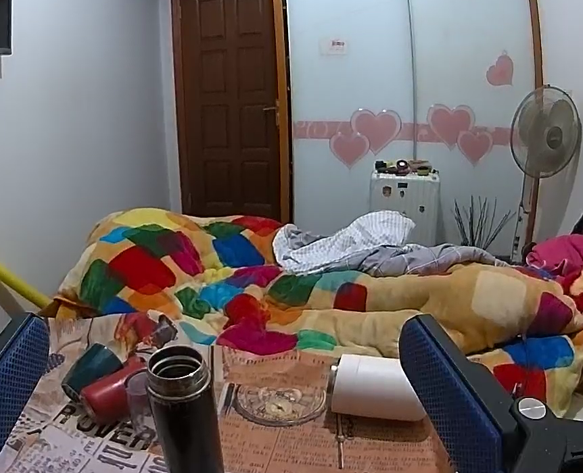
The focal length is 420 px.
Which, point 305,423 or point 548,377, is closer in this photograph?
point 305,423

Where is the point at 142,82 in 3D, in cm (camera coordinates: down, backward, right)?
(-107.8, -265.7, -102.5)

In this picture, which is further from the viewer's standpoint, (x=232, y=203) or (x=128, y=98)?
(x=232, y=203)

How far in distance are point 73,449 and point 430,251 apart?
91.9 centimetres

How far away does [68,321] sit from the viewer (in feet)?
3.123

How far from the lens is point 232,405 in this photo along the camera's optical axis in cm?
57.9

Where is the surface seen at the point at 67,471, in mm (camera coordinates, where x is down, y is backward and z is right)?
(317, -426, -272)

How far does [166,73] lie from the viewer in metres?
2.931

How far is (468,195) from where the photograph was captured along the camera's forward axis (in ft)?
7.504

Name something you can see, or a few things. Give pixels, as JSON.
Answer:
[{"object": "glass ashtray", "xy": [280, 405]}]

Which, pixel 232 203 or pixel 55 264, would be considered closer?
pixel 55 264

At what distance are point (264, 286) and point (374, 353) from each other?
372 millimetres

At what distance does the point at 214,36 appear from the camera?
9.165ft

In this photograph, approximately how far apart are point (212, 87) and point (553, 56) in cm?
234.5

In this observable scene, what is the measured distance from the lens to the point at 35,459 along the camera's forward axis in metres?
0.431

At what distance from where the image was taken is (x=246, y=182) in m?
3.110

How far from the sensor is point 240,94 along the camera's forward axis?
291.1 cm

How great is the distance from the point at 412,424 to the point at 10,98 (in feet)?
6.025
